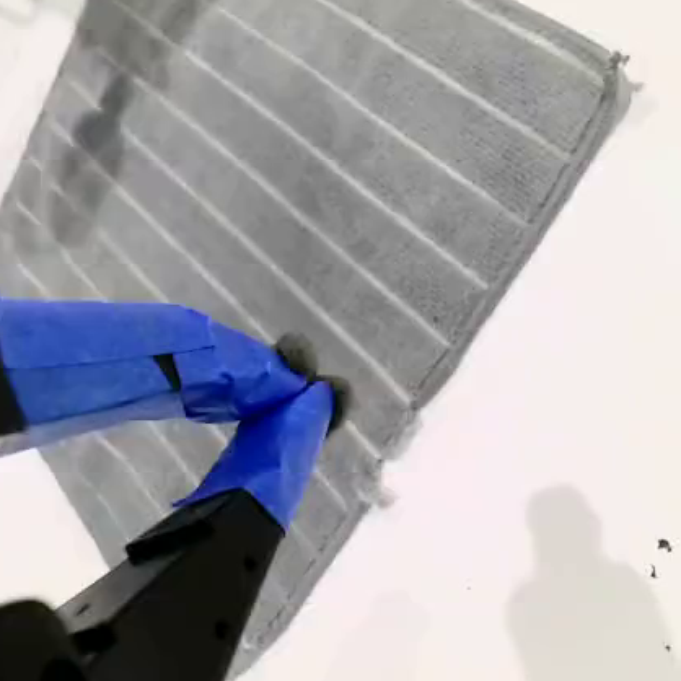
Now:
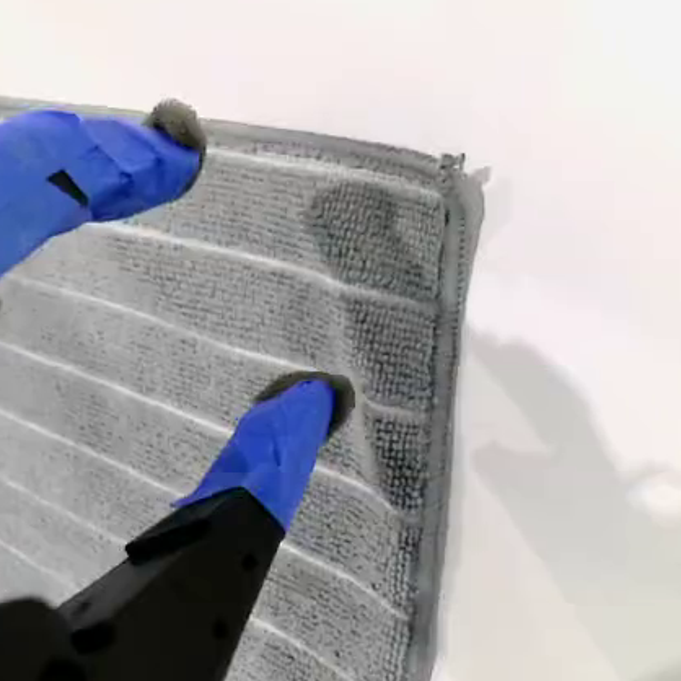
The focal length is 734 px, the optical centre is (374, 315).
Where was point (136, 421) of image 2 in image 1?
[354, 211]
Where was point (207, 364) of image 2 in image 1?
[438, 184]
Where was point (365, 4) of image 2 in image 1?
out of view
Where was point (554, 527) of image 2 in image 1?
[665, 376]
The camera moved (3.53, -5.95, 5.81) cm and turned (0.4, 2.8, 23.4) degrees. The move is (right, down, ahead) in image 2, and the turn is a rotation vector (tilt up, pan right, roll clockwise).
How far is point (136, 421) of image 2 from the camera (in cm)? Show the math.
Match in image 1: (354, 211)
Lens distortion: small
With the camera's turn undone = (354, 211) rotated by (-0.4, -2.8, -23.4) degrees = (280, 239)
Shift in y = 239 - 421 = -182 px
Pixels from centre = 239 - 315 = -76 px
Depth = (focal length * move down - pixels from centre * move ahead) / shift = (734 * (-5.95) - (-76) * 5.81) / (-182) = (-4367.3 - (-441.56)) / (-182) = -3925.74 / (-182) = 21.6 cm
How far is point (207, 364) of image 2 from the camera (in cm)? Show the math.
Match in image 1: (438, 184)
Lens distortion: small
With the camera's turn undone = (438, 184) rotated by (-0.4, -2.8, -23.4) degrees = (347, 182)
Shift in y = 182 - 364 = -182 px
Pixels from centre = 182 - 315 = -133 px
Depth = (focal length * move down - pixels from centre * move ahead) / shift = (734 * (-5.95) - (-133) * 5.81) / (-182) = (-4367.3 - (-772.73)) / (-182) = -3594.57 / (-182) = 19.8 cm
